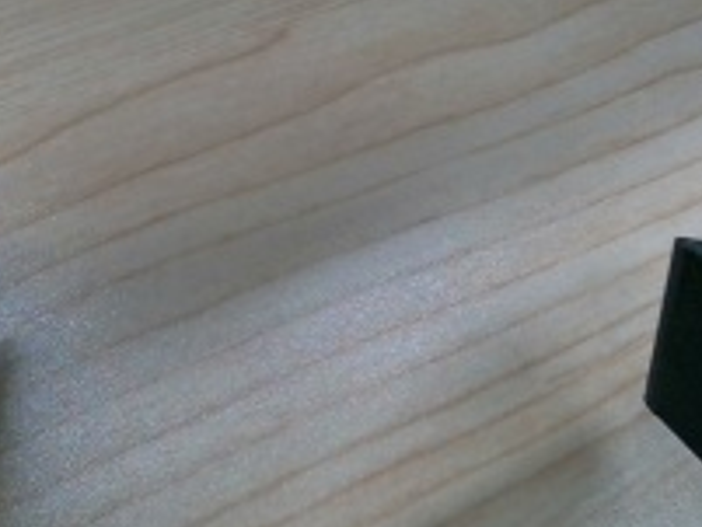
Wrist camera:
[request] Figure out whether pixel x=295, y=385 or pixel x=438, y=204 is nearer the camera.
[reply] pixel x=295, y=385
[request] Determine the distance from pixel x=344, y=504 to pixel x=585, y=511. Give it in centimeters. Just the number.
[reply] 4.0
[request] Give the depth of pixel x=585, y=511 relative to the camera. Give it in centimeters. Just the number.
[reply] 13.2
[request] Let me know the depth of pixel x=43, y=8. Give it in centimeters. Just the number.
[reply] 14.7
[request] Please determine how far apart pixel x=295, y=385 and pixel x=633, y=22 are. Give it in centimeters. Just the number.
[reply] 12.4
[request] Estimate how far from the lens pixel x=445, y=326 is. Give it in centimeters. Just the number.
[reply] 14.0
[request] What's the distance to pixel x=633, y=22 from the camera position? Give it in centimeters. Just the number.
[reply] 18.9
